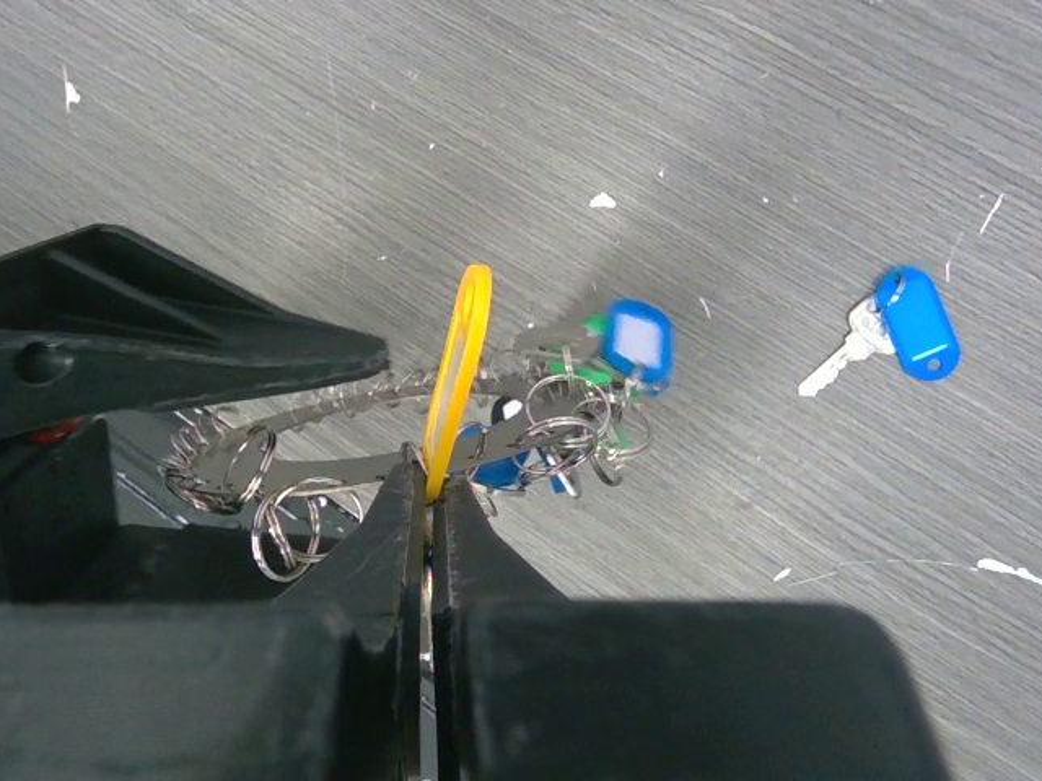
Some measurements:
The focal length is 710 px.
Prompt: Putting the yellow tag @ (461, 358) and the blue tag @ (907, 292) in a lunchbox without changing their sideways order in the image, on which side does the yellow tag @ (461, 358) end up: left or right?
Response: left

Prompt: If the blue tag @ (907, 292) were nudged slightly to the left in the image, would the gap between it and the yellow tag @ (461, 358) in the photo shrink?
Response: yes

